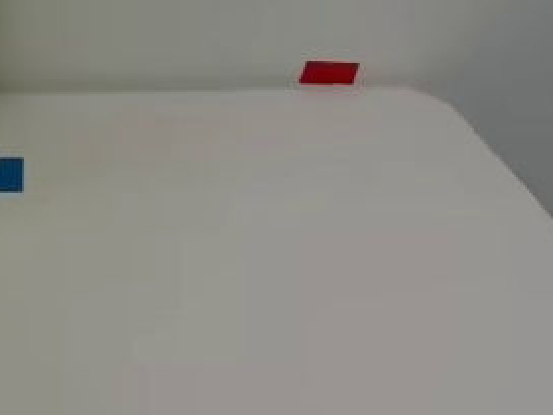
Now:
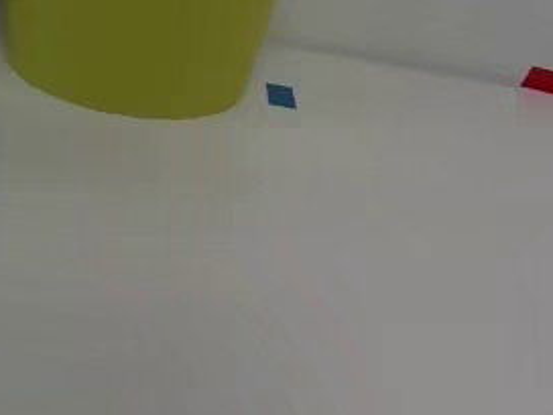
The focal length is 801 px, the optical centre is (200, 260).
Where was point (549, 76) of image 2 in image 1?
[327, 67]
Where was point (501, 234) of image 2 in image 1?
[237, 325]
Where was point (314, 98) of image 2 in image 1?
[46, 163]
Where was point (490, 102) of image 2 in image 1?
[259, 115]
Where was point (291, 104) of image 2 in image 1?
[18, 182]
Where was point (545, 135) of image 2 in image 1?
[314, 151]
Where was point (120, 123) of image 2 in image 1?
out of view
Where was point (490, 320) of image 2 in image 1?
out of view
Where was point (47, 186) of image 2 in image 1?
out of view
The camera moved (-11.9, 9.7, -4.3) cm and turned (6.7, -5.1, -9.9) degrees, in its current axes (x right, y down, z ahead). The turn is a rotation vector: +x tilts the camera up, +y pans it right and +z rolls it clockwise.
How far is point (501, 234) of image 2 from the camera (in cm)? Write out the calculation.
Match in image 1: (237, 325)
Lens distortion: small
With the camera's turn undone = (237, 325) rotated by (-6.7, 5.1, 9.9) degrees = (290, 433)
Parallax in x = 290 − 501 = -211 px
Pixels from centre = 290 − 200 = 90 px
Depth = (focal length × move right − pixels from centre × move ahead) ÷ parallax = (801 × (-11.9) − 90 × (-4.3)) ÷ (-211) = (-9531.9 − (-387)) ÷ (-211) = -9144.9 ÷ (-211) = 43.3 cm
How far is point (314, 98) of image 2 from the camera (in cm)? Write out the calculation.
Match in image 1: (46, 163)
Lens distortion: small
With the camera's turn undone = (46, 163) rotated by (-6.7, 5.1, 9.9) degrees = (130, 239)
Parallax in x = 130 − 314 = -184 px
Pixels from centre = 130 − 200 = -70 px
Depth = (focal length × move right − pixels from centre × move ahead) ÷ parallax = (801 × (-11.9) − (-70) × (-4.3)) ÷ (-184) = (-9531.9 − 301) ÷ (-184) = -9832.9 ÷ (-184) = 53.4 cm
